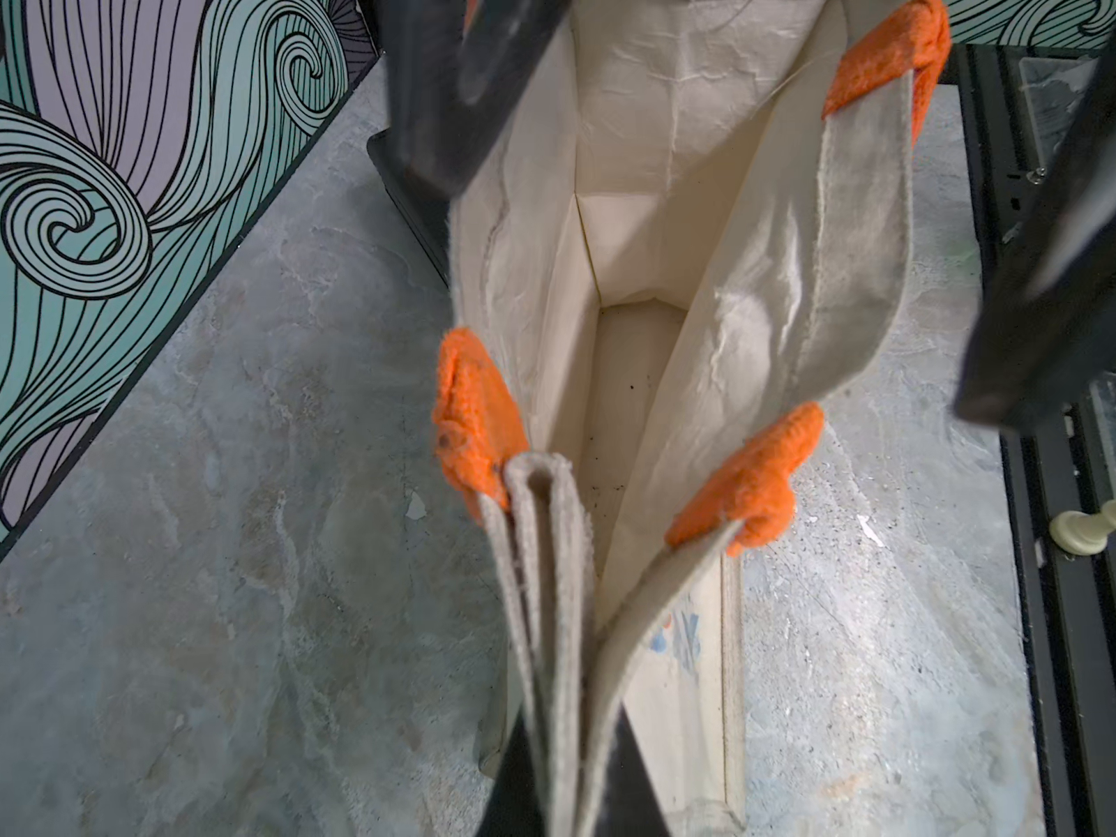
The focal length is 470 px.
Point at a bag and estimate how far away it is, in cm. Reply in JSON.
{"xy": [679, 219], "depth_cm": 24.8}
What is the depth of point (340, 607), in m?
0.326
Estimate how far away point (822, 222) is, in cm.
13.4
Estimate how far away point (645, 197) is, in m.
0.239
